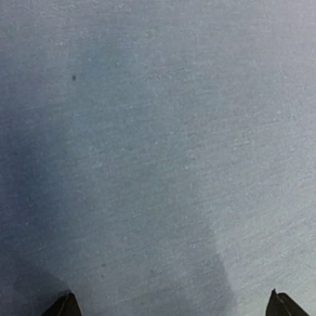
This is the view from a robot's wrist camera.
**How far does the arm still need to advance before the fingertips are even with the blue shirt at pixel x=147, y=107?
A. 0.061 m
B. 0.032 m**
B

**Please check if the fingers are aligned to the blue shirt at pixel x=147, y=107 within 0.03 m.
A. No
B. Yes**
A

